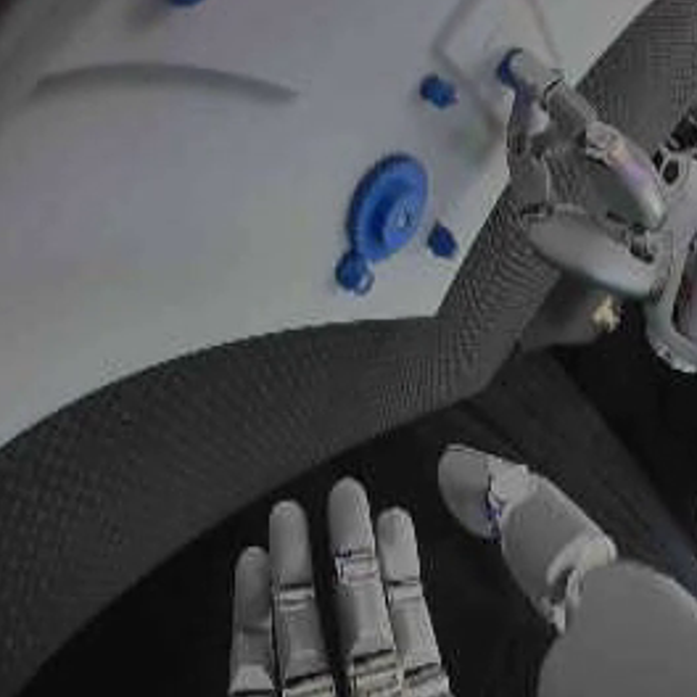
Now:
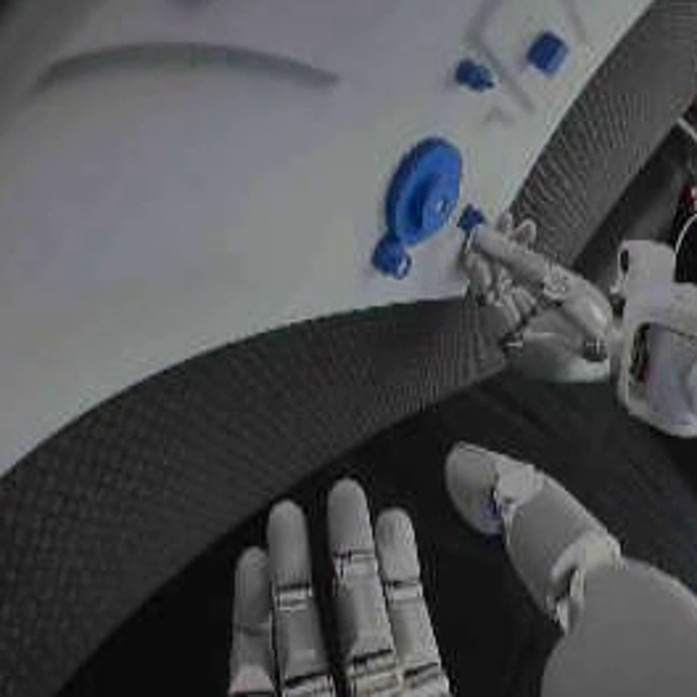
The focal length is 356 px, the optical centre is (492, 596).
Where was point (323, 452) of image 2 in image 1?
[288, 466]
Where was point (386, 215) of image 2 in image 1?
[348, 230]
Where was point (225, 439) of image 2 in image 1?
[186, 449]
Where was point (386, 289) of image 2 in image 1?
[349, 305]
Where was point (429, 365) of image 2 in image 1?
[399, 383]
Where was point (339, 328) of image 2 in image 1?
[302, 343]
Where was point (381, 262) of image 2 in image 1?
[343, 278]
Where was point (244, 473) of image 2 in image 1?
[205, 484]
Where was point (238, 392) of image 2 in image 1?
[199, 402]
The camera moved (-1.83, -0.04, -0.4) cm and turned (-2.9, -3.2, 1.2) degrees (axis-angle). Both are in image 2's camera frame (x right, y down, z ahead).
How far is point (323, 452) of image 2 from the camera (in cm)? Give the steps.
In image 1: (288, 466)
Lens distortion: too large to triangulate
Estimated depth ≈ 30.6 cm
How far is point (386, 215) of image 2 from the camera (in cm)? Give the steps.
In image 1: (348, 230)
Lens distortion: too large to triangulate
Estimated depth ≈ 16.3 cm
